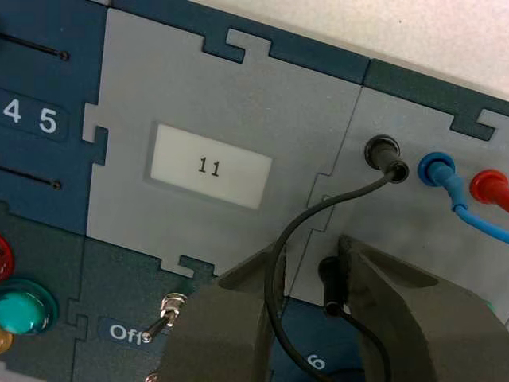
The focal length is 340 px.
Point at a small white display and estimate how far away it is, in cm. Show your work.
Location: (200, 165)
Edges: (154, 150), (265, 184)
Size in pixels = sqrt((265 - 154)^2 + (184 - 150)^2) = 116 px
Actual size ≈ 4.9 cm
Depth = focal length * actual size / size in pixels = 340 * 4.9 / 116 = 14.4 cm
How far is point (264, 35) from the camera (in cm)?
12.6
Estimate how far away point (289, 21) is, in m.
0.203
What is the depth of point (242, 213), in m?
0.150
